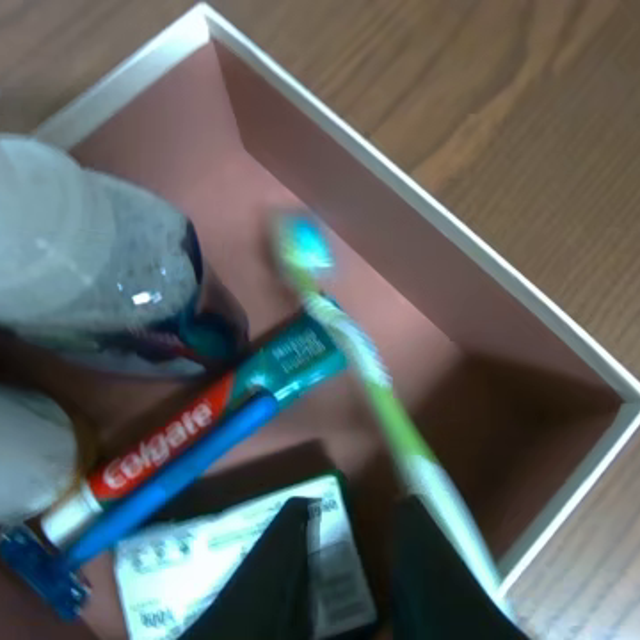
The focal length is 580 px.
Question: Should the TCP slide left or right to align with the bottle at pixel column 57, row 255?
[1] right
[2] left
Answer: 2

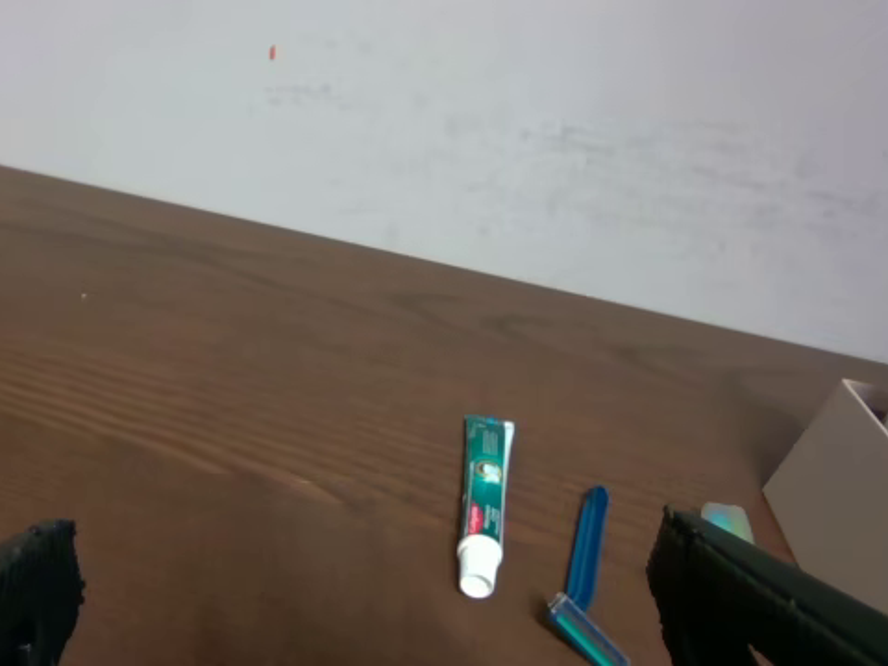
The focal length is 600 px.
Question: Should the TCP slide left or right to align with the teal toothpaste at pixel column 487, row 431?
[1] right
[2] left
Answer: 1

